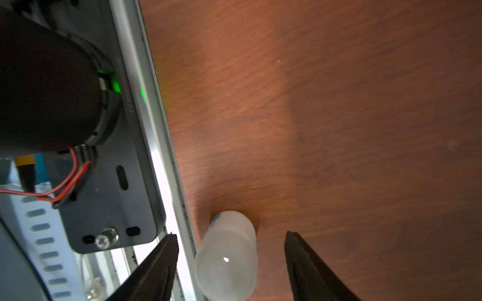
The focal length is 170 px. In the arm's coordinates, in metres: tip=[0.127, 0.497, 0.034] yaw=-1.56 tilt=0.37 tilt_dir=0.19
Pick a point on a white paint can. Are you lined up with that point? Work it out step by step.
White paint can: pixel (227, 256)
Going straight down, the gripper lands at: (235, 245)
Error right in the image ≈ -0.004 m
Error up in the image ≈ 0.001 m
Image right, in the arm's axes = (cos(yaw), sin(yaw)) = (cos(-1.56), sin(-1.56)) = (0.011, -1.000)
Image up, in the arm's axes = (-sin(yaw), cos(yaw)) = (1.000, 0.011)
Move = error right × image right + error up × image up = -0.004 × (0.011, -1.000) + 0.001 × (1.000, 0.011) = (0.001, 0.004) m
Target = tip + move = (0.127, 0.497) + (0.001, 0.004) = (0.128, 0.501) m
Distance to move = √(0.001² + 0.004²) = 0.004 m
Lined up (within 0.02 m)? 0.004 < 0.02, so yes
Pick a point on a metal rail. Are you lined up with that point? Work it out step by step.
Metal rail: pixel (159, 166)
Going straight down, the gripper lands at: (235, 245)
Error right in the image ≈ -0.054 m
Error up in the image ≈ 0.038 m
Image right, in the arm's axes = (cos(yaw), sin(yaw)) = (cos(-1.56), sin(-1.56)) = (0.011, -1.000)
Image up, in the arm's axes = (-sin(yaw), cos(yaw)) = (1.000, 0.011)
Move = error right × image right + error up × image up = -0.054 × (0.011, -1.000) + 0.038 × (1.000, 0.011) = (0.037, 0.054) m
Target = tip + move = (0.127, 0.497) + (0.037, 0.054) = (0.164, 0.551) m
Distance to move = √(0.037² + 0.054²) = 0.065 m
Lined up (within 0.02 m)? 0.065 ≥ 0.02, so no
